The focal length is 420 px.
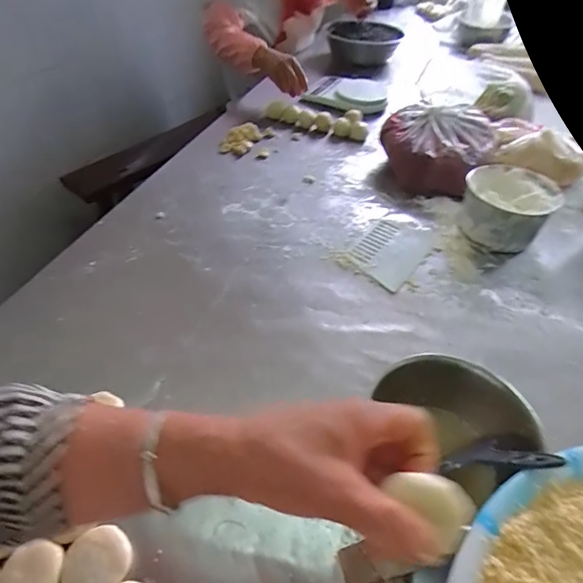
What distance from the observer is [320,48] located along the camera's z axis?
1.396 meters

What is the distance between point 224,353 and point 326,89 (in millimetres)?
830

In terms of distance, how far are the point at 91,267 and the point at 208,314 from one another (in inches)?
8.59

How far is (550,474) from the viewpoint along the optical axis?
34.6 cm

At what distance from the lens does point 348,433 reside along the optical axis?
0.258 m

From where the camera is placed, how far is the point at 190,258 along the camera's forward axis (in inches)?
27.21

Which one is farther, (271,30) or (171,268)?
(271,30)

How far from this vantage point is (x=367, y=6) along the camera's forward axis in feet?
4.091

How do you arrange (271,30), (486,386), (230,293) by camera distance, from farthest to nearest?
1. (271,30)
2. (230,293)
3. (486,386)

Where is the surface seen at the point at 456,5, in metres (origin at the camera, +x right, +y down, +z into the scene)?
(0.611, -1.064, 1.566)

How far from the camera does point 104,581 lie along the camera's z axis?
386mm

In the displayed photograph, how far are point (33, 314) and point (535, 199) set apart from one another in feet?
2.657

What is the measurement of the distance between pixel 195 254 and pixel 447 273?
0.415 m

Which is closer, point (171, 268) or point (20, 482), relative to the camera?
point (20, 482)

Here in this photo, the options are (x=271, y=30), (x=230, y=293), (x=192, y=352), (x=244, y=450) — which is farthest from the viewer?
(x=271, y=30)

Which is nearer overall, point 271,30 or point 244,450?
point 244,450

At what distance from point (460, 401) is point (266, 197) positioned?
53.5cm

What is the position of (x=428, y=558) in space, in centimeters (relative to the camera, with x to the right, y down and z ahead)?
(7.4, 14.4, 22.8)

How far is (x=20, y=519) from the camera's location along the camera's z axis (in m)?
0.270

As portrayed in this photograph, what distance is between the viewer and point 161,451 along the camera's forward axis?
25.7 cm

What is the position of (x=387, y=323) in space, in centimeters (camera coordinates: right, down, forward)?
(14.2, 4.7, 62.1)

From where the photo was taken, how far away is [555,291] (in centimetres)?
68.1

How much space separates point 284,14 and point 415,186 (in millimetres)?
683
